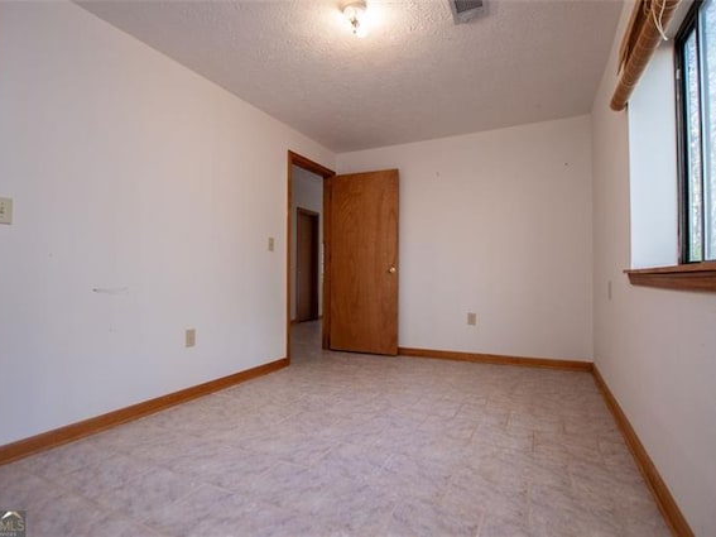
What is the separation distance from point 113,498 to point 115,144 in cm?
173

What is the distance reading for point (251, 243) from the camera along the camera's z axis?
3.04m

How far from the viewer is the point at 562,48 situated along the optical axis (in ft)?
7.40

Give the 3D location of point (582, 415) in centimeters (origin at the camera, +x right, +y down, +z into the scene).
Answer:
(132, 86, 224)

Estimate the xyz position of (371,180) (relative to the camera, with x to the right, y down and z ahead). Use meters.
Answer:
(0.14, -0.92, 3.95)

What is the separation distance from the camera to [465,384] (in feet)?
9.33

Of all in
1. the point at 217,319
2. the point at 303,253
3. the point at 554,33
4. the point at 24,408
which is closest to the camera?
the point at 24,408

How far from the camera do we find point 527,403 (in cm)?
242

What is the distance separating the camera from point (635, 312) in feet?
5.84

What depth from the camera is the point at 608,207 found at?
2.50 meters

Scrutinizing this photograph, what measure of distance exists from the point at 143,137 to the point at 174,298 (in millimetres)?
988

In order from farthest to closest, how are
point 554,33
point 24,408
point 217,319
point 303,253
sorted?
point 303,253 → point 217,319 → point 554,33 → point 24,408

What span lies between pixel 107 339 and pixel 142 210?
75cm

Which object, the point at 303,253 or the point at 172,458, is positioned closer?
the point at 172,458

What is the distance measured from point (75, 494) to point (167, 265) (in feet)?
4.24

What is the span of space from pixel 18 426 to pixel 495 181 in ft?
12.3

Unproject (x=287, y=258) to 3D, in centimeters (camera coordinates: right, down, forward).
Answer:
(-65, -9, 345)

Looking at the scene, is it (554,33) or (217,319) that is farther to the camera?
(217,319)

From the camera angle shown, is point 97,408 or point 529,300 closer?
point 97,408

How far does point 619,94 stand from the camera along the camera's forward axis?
5.54 feet

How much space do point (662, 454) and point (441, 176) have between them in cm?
293

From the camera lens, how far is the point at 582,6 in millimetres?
1902

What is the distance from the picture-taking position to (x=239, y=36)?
2.12m
